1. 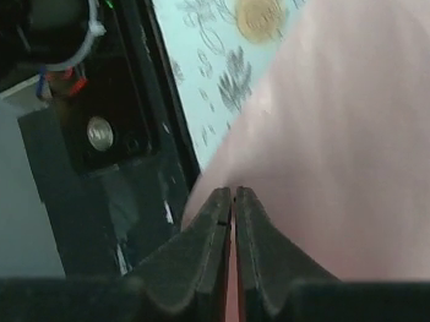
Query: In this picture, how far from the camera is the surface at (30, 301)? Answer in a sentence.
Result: In camera coordinates, the surface at (30, 301) has a depth of 34 millimeters.
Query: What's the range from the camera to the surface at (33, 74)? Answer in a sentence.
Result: In this image, the depth of the surface at (33, 74) is roughly 338 millimeters.
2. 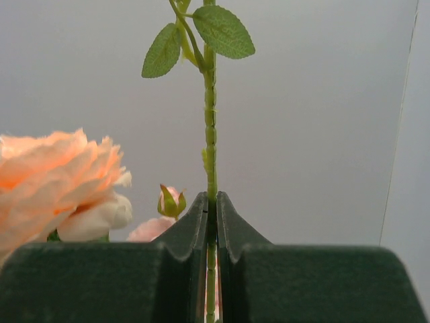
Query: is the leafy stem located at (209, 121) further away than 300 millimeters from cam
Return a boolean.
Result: false
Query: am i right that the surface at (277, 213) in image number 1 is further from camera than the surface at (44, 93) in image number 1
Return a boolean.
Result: false
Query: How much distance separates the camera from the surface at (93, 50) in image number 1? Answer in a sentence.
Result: The surface at (93, 50) in image number 1 lies at roughly 299 millimeters from the camera.
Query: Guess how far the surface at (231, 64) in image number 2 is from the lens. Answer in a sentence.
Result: The estimated depth of the surface at (231, 64) in image number 2 from the camera is 489 millimeters.
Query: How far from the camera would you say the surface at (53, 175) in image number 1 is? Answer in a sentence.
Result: Looking through the camera, the surface at (53, 175) in image number 1 is about 344 millimeters away.
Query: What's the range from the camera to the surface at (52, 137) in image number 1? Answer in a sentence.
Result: Looking through the camera, the surface at (52, 137) in image number 1 is about 339 millimeters away.
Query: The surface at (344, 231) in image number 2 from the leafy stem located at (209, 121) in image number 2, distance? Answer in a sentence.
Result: The vector from the surface at (344, 231) in image number 2 to the leafy stem located at (209, 121) in image number 2 has a length of 488 millimeters.
